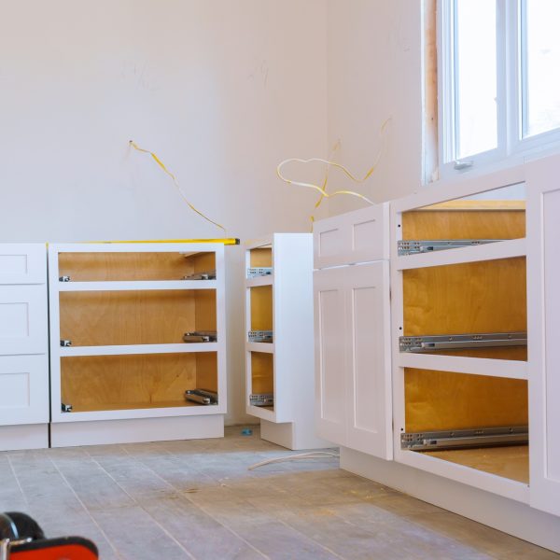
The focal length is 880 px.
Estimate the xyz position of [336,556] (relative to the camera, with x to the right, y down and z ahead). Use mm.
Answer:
(120, 590, 1867)

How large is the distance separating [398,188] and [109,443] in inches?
62.6

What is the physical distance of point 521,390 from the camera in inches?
99.9

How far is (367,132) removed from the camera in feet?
12.8

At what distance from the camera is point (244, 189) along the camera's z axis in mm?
4262

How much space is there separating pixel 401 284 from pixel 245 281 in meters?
1.34

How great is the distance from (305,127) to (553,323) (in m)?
2.79

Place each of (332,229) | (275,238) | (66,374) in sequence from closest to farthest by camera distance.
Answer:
(332,229), (275,238), (66,374)

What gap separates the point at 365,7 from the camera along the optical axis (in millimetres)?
3938

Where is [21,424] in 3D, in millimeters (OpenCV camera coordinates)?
(-1028, 574, 3486)

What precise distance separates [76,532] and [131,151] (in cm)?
231

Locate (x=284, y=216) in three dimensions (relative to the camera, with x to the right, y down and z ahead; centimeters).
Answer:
(2, -31, 431)

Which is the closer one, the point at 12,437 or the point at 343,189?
the point at 12,437

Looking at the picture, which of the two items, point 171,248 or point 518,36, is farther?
point 171,248

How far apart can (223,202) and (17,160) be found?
969 mm

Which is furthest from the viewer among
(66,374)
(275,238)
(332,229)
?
(66,374)

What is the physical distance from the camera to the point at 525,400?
2.53 metres

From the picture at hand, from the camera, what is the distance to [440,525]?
2121 millimetres

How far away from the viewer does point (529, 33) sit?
2822mm

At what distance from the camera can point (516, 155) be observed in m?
2.84

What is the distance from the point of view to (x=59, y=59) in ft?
13.1

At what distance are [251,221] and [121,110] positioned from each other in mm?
805
